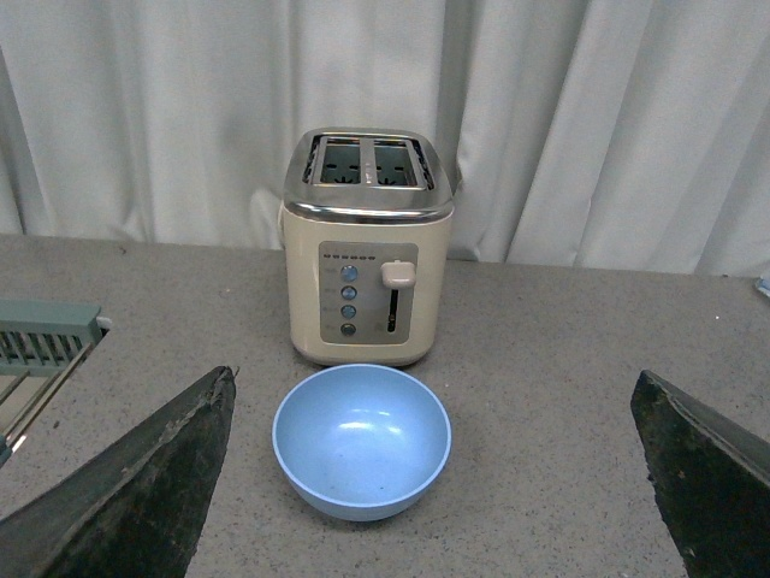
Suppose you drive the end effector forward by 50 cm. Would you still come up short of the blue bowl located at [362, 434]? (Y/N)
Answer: N.
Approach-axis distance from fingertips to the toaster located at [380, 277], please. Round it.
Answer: 0.29 m.
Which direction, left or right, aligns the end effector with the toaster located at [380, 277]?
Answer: Left.
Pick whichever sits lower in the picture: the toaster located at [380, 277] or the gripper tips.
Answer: The gripper tips.
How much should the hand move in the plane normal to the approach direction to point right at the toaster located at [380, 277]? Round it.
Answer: Left: 0.01 m; down: 0.13 m.
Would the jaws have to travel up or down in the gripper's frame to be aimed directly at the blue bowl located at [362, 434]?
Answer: Down.
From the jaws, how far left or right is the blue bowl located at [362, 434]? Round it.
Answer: Left: 0.03 m.
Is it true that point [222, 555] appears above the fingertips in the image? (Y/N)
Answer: N.
